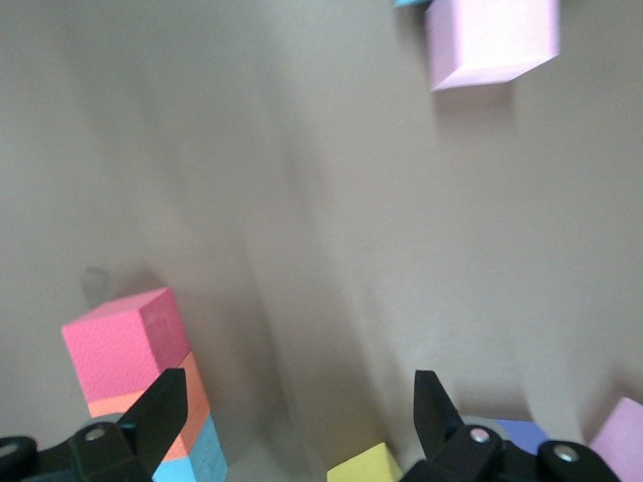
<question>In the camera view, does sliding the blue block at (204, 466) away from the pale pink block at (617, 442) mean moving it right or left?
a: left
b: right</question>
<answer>a: left</answer>
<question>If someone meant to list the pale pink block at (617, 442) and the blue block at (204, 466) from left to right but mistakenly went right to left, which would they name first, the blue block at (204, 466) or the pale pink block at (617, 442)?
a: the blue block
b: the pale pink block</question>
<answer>b: the pale pink block</answer>
